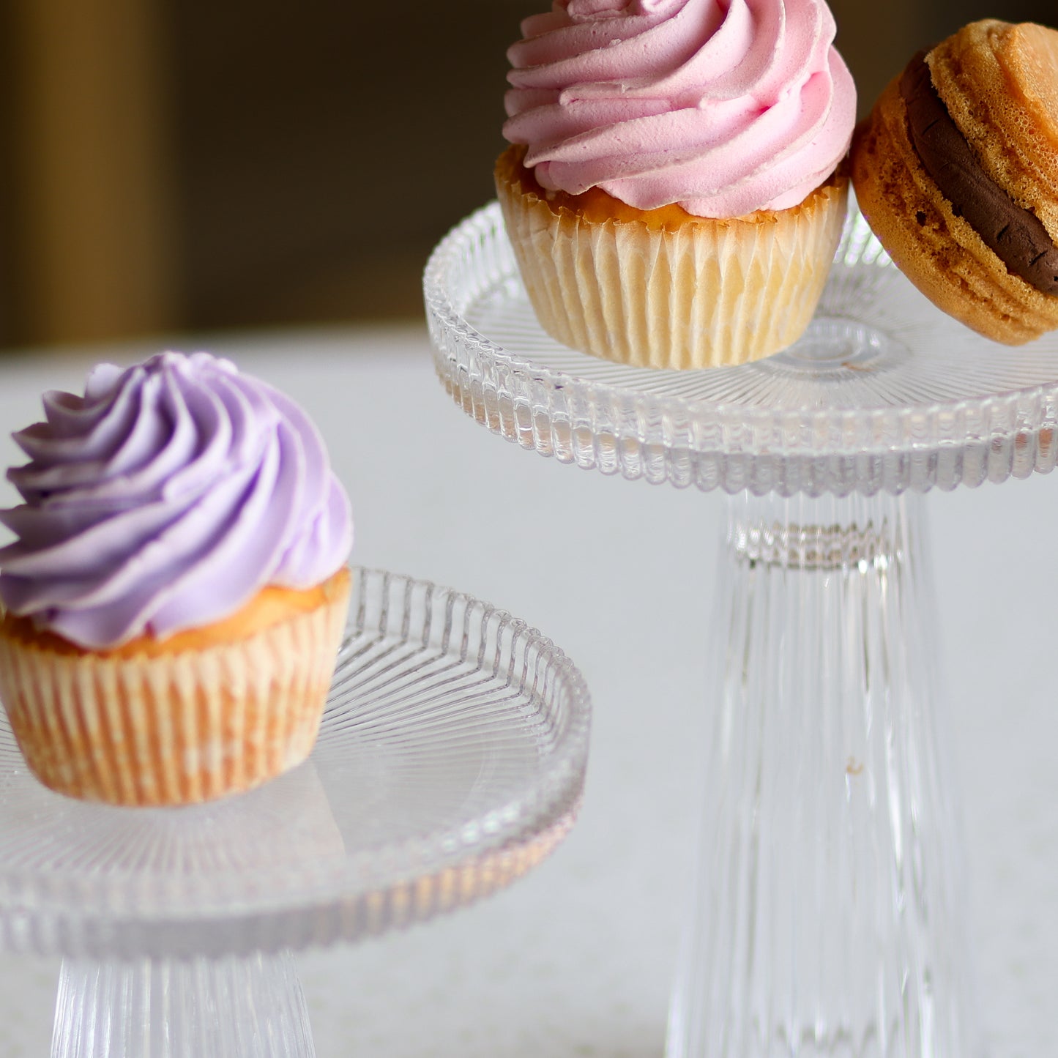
Pixel (42,703) lies at a distance from the paper cupcake liner at (674,277) of about 14.9 cm.
The Euclidean distance from pixel (650,209) to pixel (179,902) measures 16.6 cm.
Measured from the camera, the paper cupcake liner at (674,277) is 47.6 cm away.
Measured from the camera, the farther of pixel (630,346) and pixel (42,703) is pixel (630,346).
In camera coordinates, pixel (179,902) has a depth of 37.9 cm.
The camera is separated from pixel (650,209) by 46.6 cm.
